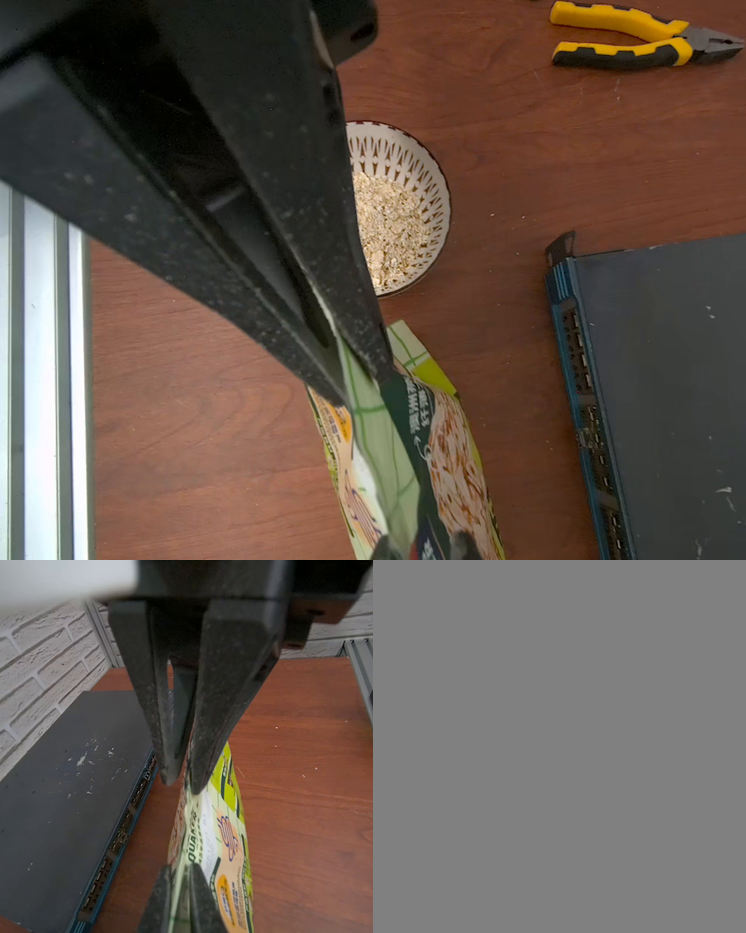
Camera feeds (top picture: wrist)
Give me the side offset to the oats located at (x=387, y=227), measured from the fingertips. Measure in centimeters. left: 3.1
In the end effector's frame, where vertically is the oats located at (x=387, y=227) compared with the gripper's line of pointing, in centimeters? up: 2.6
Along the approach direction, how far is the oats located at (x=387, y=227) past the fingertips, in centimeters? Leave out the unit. 22.1
